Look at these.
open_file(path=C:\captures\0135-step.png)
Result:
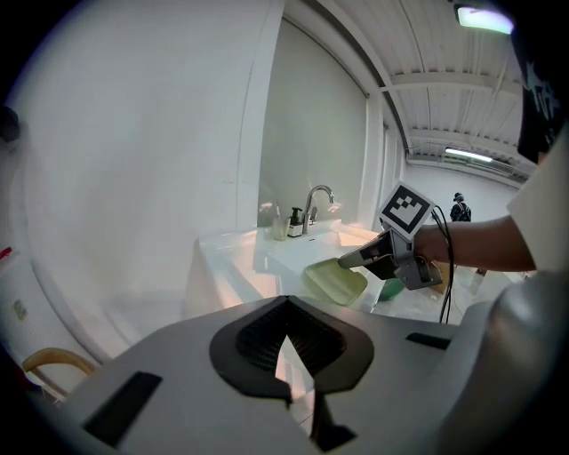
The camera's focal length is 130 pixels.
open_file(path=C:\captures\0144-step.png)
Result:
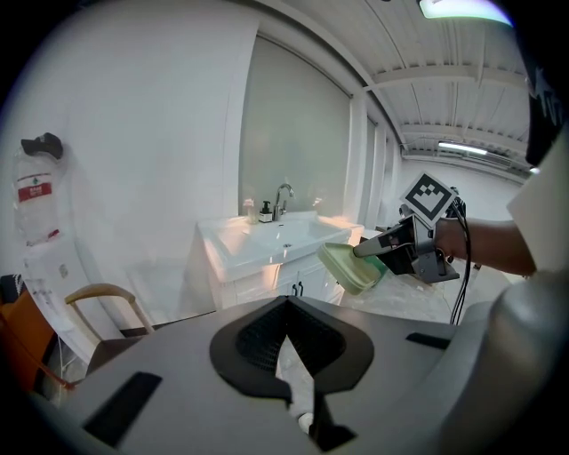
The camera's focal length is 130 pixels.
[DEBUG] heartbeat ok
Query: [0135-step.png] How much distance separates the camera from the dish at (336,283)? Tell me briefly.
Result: The distance from the camera to the dish at (336,283) is 22.0cm.
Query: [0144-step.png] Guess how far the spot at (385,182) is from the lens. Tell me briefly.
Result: The spot at (385,182) sits 285.1cm from the camera.
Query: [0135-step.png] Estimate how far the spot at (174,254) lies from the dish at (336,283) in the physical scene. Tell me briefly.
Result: The dish at (336,283) and the spot at (174,254) are 52.7cm apart.
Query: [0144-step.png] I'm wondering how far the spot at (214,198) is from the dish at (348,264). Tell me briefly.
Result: The actual distance between the dish at (348,264) and the spot at (214,198) is close to 76.6cm.
